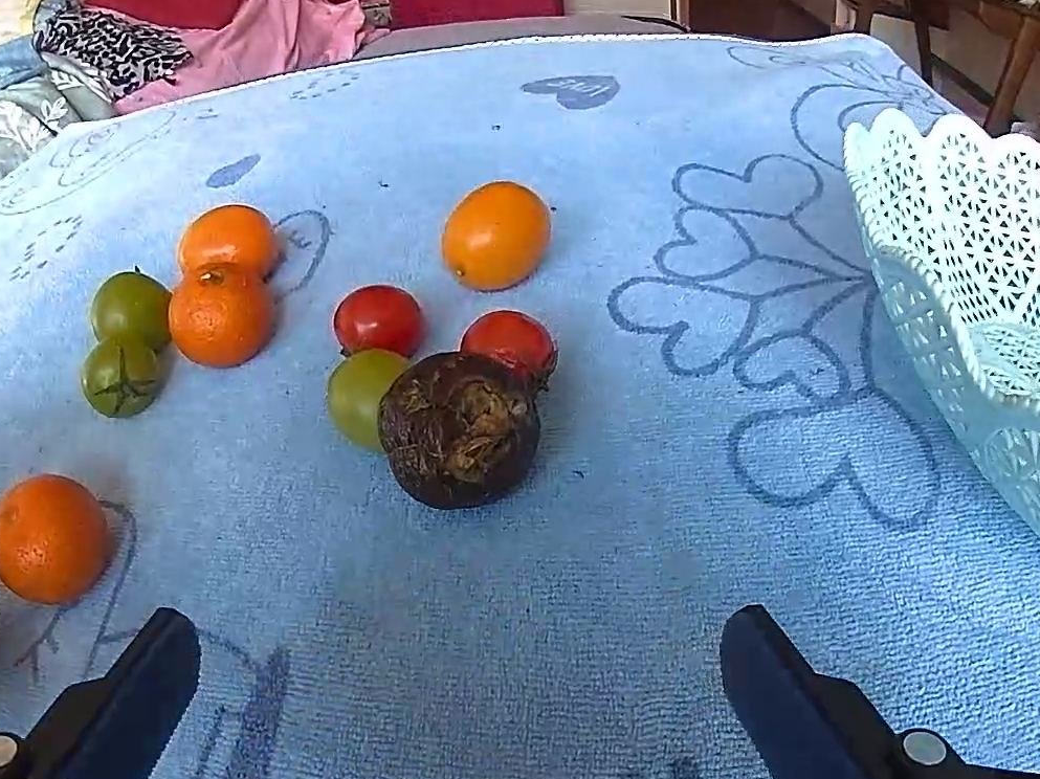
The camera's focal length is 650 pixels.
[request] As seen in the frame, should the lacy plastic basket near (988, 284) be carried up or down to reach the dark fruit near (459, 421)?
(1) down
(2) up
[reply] 1
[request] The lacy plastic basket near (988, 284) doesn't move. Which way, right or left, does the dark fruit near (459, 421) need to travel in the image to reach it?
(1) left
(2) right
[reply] 2
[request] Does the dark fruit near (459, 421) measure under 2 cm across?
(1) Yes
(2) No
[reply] 2
